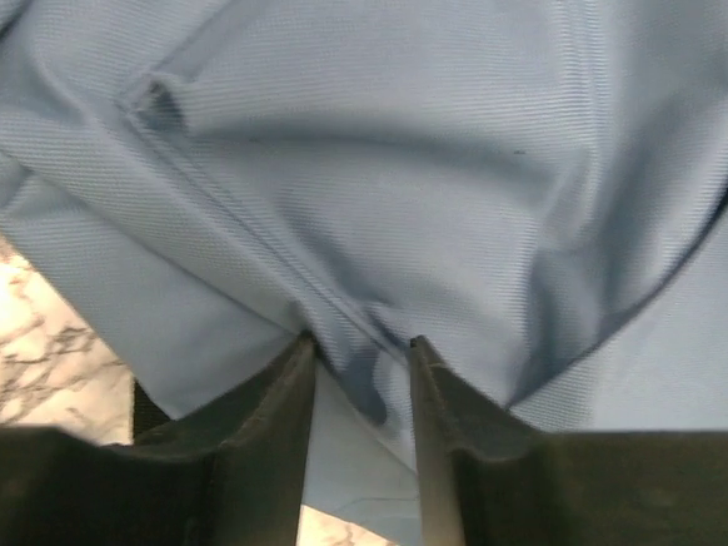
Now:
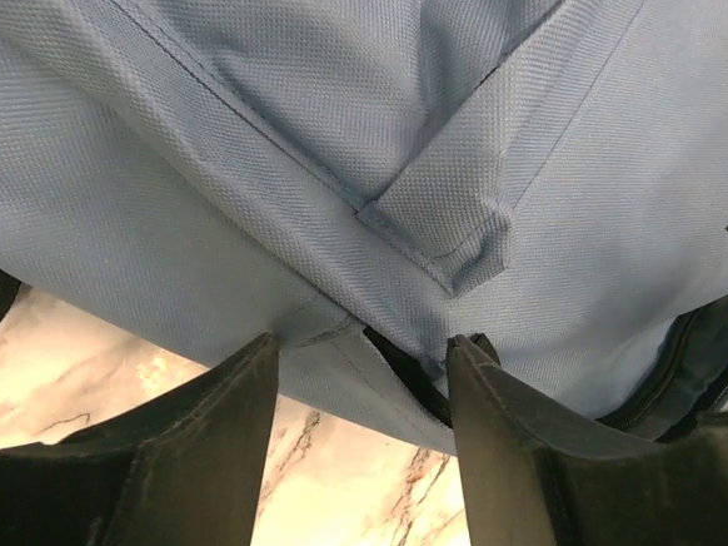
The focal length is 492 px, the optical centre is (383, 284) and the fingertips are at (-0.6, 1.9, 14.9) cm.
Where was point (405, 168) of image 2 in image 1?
[514, 406]
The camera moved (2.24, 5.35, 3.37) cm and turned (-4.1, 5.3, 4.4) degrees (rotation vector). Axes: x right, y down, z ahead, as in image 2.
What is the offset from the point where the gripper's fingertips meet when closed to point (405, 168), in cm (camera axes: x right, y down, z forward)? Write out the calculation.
Same point in image 1: (514, 406)
Lens distortion: small
Corrected for the turn = (514, 406) rotated by (4.1, -5.3, -4.4) degrees = (472, 359)
Shift in y = 359 - 168 = 191 px
Pixels from centre = 359 - 284 = 75 px
Depth = (focal length * move down - pixels from centre * move ahead) / shift = (492 * 5.35 - 75 * 3.37) / 191 = (2632.2 - 252.75) / 191 = 2379.45 / 191 = 12.5 cm
Right of the camera = (x - centre x) * depth / focal length = (405 - 383) * 12.5 / 492 = 0.6 cm
Down from the camera = (y - centre y) * depth / focal length = (168 - 284) * 12.5 / 492 = -2.9 cm
Offset = (right, down, depth) - fingertips = (0.6, -2.9, 12.5) - (-0.6, 1.9, 14.9) = (1.2, -4.8, -2.4) cm
Between the fingers? no
